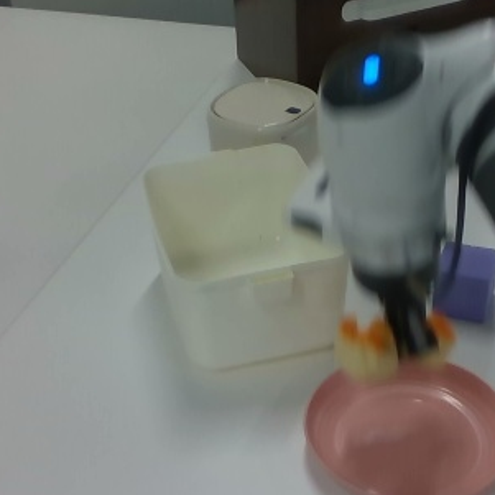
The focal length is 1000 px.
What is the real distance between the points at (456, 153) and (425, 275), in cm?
13.3
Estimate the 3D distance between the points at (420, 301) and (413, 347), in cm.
4.0
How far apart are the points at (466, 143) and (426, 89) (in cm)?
5.4
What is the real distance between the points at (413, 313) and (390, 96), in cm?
24.7
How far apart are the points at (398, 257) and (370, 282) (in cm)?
5.5
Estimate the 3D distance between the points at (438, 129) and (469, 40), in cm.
6.5
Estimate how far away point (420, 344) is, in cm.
83.4
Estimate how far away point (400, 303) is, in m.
0.821
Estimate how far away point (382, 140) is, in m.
0.663
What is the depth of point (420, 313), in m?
0.832
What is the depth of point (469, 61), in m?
0.678
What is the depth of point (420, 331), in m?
0.836
